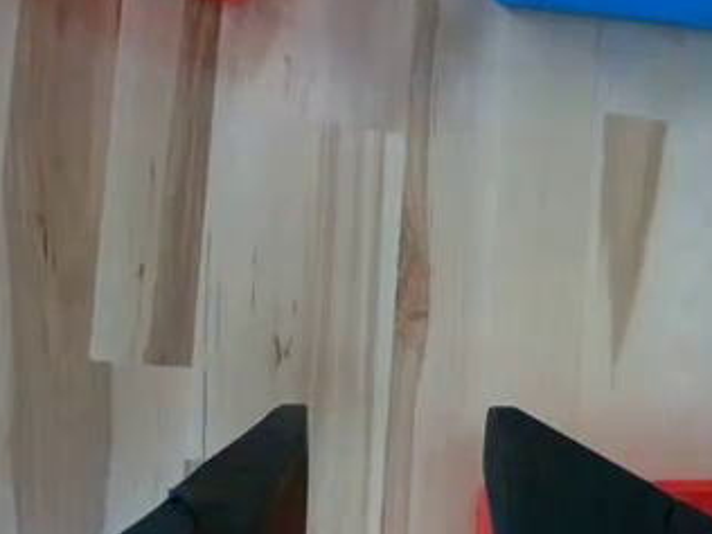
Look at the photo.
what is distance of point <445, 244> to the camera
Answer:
Roughly 13.4 in
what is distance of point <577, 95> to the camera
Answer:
Roughly 14.1 in
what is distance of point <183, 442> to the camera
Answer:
Roughly 12.5 in
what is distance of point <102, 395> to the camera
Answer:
Roughly 12.4 in
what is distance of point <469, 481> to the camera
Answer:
Roughly 13.0 in
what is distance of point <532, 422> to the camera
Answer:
Roughly 3.9 in
